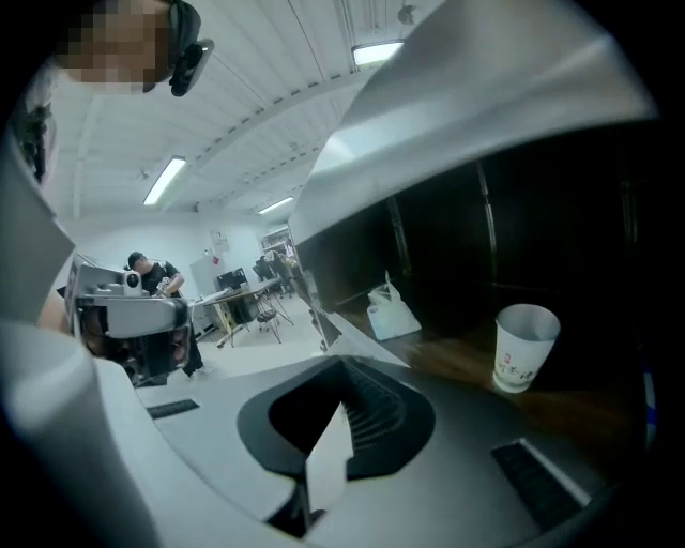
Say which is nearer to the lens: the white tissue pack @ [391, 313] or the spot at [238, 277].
The white tissue pack @ [391, 313].
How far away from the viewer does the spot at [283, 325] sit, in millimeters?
Looks like 2176 millimeters.
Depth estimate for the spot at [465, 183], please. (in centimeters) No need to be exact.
It's about 33 centimeters away.
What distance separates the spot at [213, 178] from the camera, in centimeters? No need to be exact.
The spot at [213, 178] sits about 223 centimeters away.
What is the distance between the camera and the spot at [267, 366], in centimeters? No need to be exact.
I'd estimate 138 centimeters.
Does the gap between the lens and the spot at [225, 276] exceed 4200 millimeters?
No
